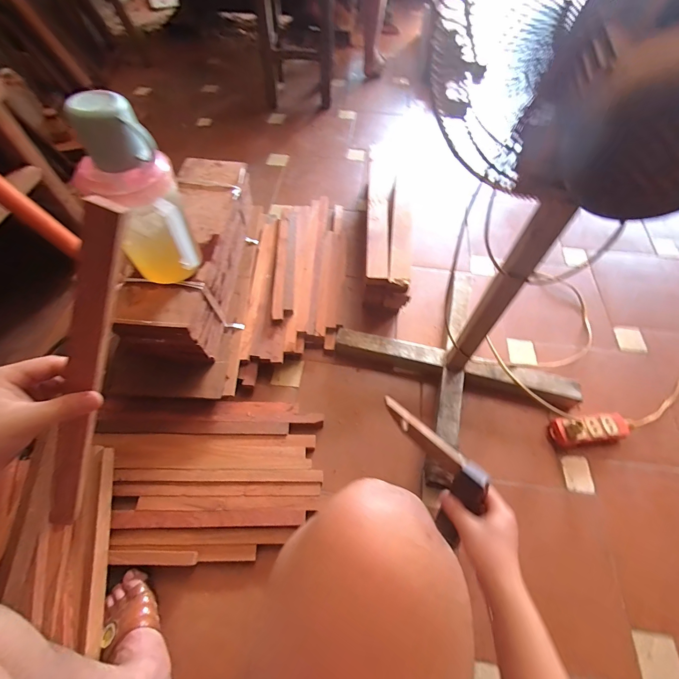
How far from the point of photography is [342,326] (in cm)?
91.6

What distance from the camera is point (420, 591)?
9.66 inches

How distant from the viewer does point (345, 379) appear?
2.838 ft

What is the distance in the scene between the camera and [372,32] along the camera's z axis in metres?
1.603

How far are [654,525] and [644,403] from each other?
282 millimetres

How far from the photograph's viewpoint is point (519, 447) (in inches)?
30.78

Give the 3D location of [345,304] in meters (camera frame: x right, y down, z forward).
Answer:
(0.018, -0.101, 0.973)

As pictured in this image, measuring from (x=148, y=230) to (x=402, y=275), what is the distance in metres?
0.556

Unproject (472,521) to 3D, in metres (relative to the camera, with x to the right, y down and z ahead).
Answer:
(0.172, 0.235, 0.441)

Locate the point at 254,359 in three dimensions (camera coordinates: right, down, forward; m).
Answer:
(-0.207, 0.050, 0.834)

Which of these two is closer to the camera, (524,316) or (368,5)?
(524,316)

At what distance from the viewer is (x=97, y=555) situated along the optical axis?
596mm

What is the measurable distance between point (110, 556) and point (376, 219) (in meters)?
0.951

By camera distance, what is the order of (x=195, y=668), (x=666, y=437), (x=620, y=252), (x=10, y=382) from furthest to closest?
(x=620, y=252)
(x=666, y=437)
(x=195, y=668)
(x=10, y=382)

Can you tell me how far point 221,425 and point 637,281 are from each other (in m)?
1.300

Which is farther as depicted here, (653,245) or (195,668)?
(653,245)

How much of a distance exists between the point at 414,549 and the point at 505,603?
21.5 centimetres

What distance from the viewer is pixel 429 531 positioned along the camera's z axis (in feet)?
0.935

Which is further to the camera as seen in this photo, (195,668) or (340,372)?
(340,372)

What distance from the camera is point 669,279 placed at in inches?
42.30

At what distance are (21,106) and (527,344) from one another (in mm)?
1680

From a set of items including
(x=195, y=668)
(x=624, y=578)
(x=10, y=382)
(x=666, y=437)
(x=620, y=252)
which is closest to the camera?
(x=10, y=382)

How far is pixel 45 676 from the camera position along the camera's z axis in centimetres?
35.5
